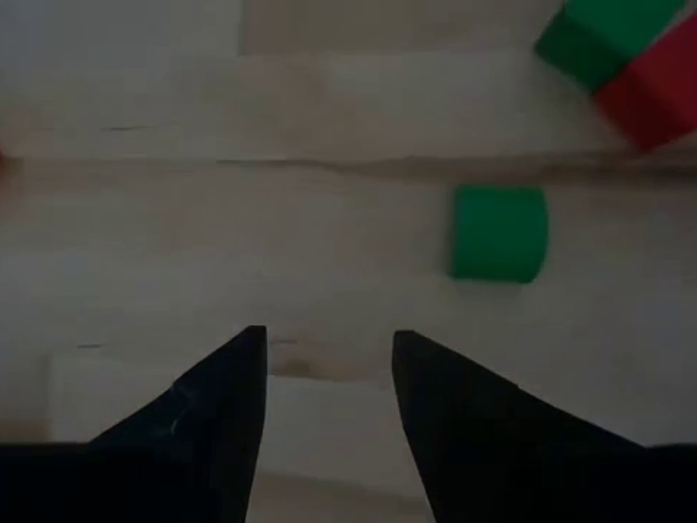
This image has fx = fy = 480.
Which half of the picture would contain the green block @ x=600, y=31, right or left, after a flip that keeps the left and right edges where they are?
right

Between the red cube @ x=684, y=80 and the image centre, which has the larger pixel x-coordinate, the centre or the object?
the object

